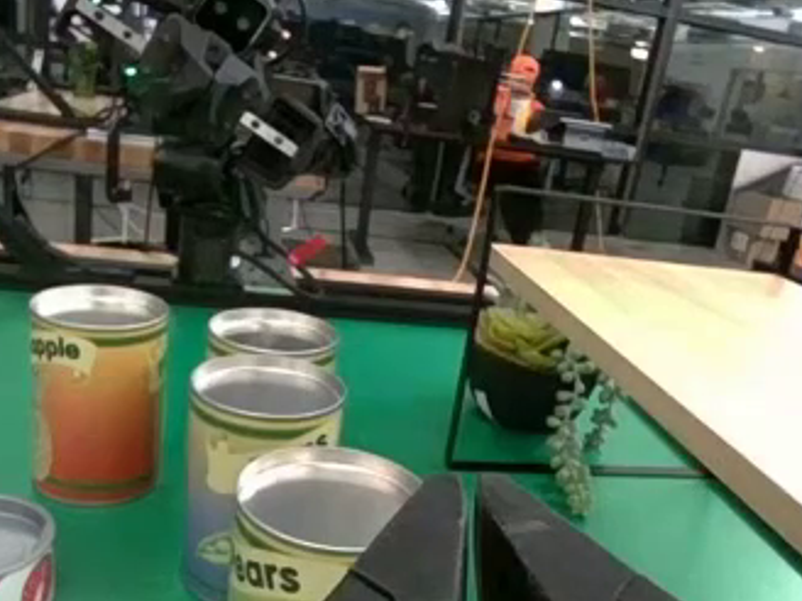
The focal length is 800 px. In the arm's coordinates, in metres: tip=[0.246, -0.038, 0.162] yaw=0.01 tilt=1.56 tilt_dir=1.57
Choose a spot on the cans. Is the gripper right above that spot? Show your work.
Cans: pixel (292, 521)
Spot straight below the gripper: below the image
Offset right in the image ≈ -0.037 m
Offset up in the image ≈ 0.136 m
Image right, in the arm's axes = (cos(yaw), sin(yaw)) = (cos(0.01), sin(0.01)) = (1.000, 0.010)
Image up, in the arm's axes = (-sin(yaw), cos(yaw)) = (-0.010, 1.000)
Move = offset right × image right + offset up × image up = -0.037 × (1.000, 0.010) + 0.136 × (-0.010, 1.000) = (-0.038, 0.136) m
New position = tip + move = (0.246, -0.038) + (-0.038, 0.136) = (0.208, 0.098) m
Length of the move = √((-0.038)² + 0.136²) = 0.141 m
Lined up (within 0.02 m)? 0.141 ≥ 0.02, so no
